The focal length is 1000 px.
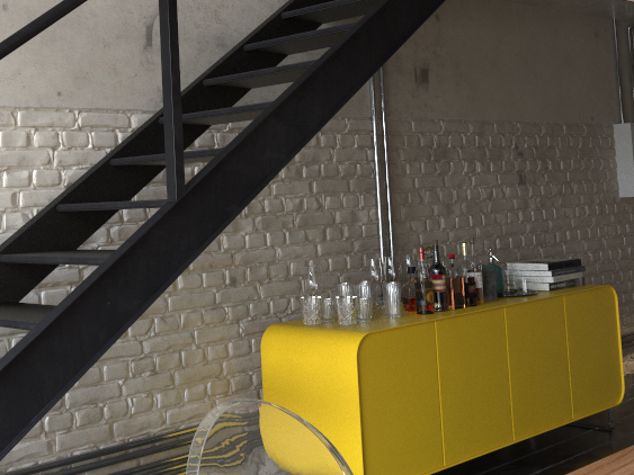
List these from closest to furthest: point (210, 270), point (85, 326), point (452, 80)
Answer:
point (85, 326), point (210, 270), point (452, 80)

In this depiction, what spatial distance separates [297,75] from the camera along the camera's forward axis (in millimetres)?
3917

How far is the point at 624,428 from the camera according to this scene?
225 inches

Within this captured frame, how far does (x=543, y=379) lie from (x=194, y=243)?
2584mm

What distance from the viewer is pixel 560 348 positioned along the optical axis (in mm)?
5272

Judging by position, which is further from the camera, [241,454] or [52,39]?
[52,39]

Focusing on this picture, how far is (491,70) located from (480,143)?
0.47 metres

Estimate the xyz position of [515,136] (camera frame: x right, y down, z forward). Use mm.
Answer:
(1214, -626, 6239)

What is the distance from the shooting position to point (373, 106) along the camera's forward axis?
5.21 metres

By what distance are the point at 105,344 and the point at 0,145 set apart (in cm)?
114

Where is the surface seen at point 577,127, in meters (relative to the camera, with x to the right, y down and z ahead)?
(1.73, -0.74, 6.81)

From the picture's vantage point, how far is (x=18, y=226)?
12.1 ft

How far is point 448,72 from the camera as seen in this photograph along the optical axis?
5741 mm

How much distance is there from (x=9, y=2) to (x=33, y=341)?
155 centimetres

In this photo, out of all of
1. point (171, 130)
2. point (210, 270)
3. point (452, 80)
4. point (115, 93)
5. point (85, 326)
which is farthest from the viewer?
point (452, 80)

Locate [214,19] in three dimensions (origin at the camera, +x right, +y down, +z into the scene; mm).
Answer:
(-460, -982, 4416)

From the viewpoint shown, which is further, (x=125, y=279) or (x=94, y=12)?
(x=94, y=12)

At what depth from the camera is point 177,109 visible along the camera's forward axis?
10.0ft

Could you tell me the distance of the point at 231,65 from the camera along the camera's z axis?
4195 millimetres

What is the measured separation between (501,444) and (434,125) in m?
1.76

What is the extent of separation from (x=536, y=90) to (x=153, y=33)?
3.09 m

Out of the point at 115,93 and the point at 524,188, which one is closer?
the point at 115,93

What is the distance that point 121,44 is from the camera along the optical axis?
13.2 feet
